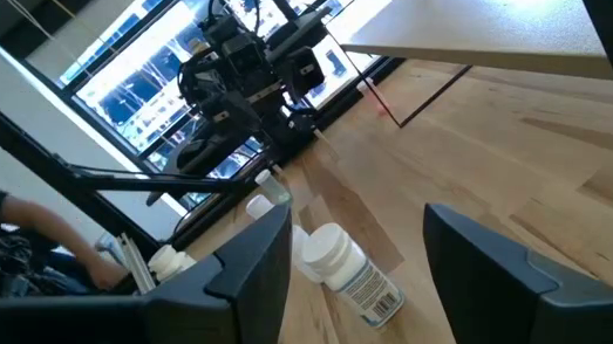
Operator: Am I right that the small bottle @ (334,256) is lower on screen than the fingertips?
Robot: Yes.
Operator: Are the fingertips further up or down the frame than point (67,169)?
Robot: The fingertips are further down in the frame.
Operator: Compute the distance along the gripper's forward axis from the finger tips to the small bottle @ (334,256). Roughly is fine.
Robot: Around 6in forward.
